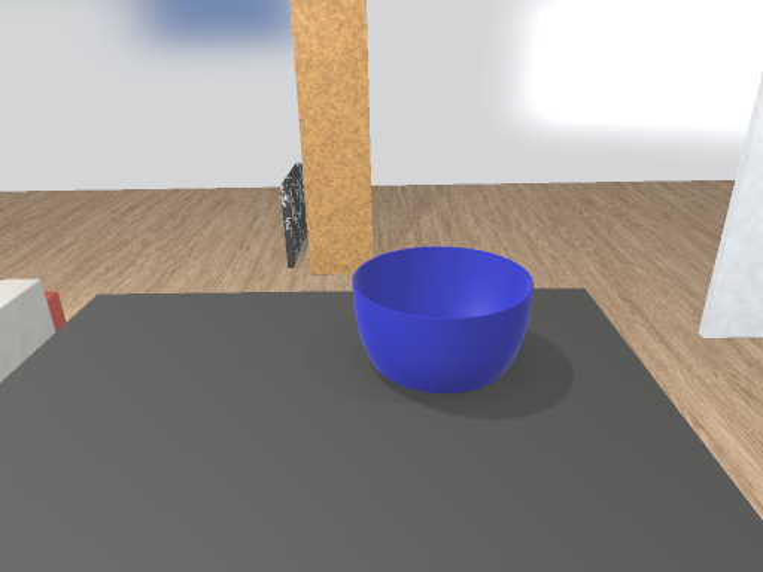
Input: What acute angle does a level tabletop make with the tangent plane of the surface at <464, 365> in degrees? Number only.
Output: 79
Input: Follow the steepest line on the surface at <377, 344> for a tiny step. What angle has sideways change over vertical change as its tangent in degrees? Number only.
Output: 9
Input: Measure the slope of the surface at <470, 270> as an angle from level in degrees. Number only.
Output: 87
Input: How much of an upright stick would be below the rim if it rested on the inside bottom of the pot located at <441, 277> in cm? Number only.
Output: 10
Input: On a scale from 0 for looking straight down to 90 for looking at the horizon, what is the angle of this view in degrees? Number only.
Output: 66
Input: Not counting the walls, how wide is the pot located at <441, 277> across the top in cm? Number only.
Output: 21
